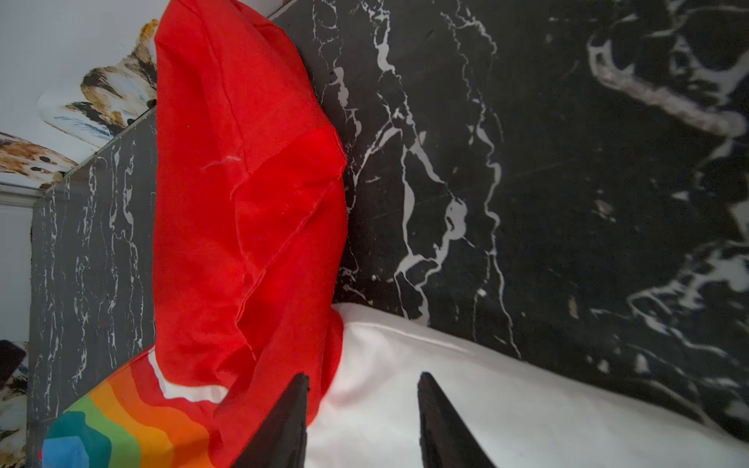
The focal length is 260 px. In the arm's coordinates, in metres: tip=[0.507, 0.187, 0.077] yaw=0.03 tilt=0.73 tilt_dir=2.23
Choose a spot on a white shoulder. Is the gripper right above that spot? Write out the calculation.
White shoulder: at (405, 356)
Where the gripper would land: (408, 349)
Offset right in the image ≈ -0.001 m
Offset up in the image ≈ -0.004 m
Image right, in the arm's axes = (cos(yaw), sin(yaw)) = (cos(0.03), sin(0.03)) = (1.000, 0.030)
Image up, in the arm's axes = (-sin(yaw), cos(yaw)) = (-0.030, 1.000)
Move = offset right × image right + offset up × image up = -0.001 × (1.000, 0.030) + (-0.004) × (-0.030, 1.000) = (-0.001, -0.004) m
Target = tip + move = (0.507, 0.187) + (-0.001, -0.004) = (0.506, 0.183) m
Length of the move = √((-0.001)² + (-0.004)²) = 0.004 m
Lined up (within 0.02 m)? 0.004 < 0.02, so yes
